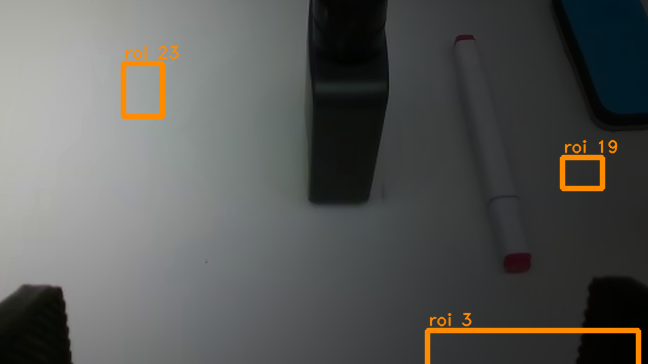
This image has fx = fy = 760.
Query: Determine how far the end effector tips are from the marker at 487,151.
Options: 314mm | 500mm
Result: 314mm
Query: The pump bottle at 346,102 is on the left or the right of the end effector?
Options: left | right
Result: right
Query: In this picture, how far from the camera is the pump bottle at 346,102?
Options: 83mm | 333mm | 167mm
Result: 333mm
